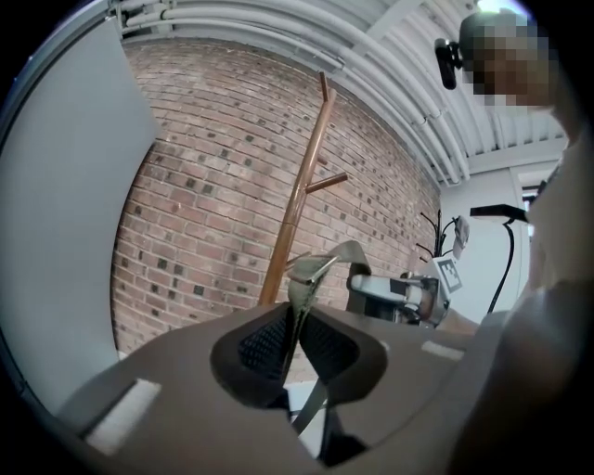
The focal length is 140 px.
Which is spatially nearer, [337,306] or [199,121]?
[199,121]

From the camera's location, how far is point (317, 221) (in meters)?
0.676

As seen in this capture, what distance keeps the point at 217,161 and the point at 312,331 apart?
0.668 metres

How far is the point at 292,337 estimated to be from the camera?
0.096 metres

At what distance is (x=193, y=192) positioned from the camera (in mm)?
481

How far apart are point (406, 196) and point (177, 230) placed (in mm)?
1553

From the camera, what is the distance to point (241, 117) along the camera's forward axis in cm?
53.4

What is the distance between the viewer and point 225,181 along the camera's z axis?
0.525 metres

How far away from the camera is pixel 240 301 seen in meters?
0.552

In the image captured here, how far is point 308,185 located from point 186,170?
0.543 meters

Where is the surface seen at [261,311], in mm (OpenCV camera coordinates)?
(-22, 49, 84)

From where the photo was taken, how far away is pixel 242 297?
0.554m

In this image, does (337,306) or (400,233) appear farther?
(400,233)

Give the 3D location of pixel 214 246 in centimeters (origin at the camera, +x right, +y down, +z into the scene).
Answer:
(-32.3, 3.8, 51.6)

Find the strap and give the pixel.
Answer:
(316, 266)

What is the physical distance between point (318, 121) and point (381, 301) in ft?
1.410

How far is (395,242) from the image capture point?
3.003 ft

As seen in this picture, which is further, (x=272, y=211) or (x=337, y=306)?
(x=337, y=306)

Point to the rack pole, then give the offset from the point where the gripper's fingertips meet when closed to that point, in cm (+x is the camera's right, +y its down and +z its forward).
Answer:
[299, 190], offset (0.0, -14.9, 16.9)
